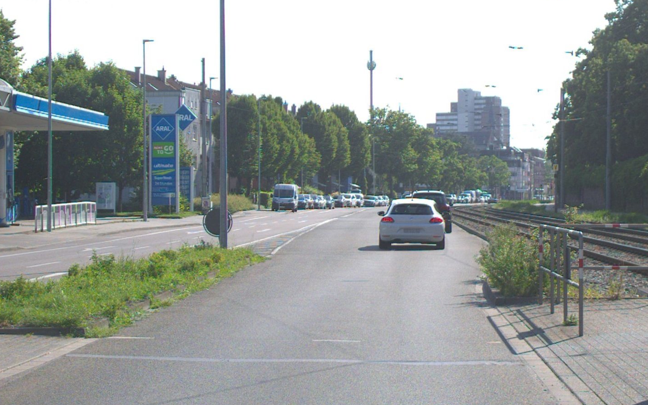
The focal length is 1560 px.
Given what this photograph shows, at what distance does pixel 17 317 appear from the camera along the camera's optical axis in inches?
645

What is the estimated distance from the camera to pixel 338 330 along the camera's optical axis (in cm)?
1696

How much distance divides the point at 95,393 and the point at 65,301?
6.06m

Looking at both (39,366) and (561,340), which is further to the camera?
(561,340)

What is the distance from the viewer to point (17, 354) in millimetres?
13886

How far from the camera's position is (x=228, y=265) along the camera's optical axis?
27779mm

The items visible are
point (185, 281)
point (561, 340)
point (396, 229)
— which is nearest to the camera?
point (561, 340)

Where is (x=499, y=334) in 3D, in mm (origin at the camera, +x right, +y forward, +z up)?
(1864, 16654, -1400)

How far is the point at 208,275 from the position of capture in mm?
24676

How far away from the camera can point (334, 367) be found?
1344cm

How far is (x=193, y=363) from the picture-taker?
44.7 feet

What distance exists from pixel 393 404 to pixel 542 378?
2053 millimetres

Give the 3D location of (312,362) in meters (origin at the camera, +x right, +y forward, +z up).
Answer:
(-0.10, 13.77, -1.40)

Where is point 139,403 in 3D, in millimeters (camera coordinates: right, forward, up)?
(-1306, 11093, -1419)

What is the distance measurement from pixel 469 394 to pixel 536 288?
9.31 meters

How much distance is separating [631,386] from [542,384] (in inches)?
29.5

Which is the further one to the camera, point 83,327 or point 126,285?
point 126,285

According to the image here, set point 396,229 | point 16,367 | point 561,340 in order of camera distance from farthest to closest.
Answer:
point 396,229 > point 561,340 > point 16,367

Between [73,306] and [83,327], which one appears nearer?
[83,327]

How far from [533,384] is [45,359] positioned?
431 cm

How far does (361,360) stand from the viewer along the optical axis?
1409cm

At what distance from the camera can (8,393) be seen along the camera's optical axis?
11.5m

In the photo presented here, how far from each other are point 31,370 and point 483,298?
10.2 m
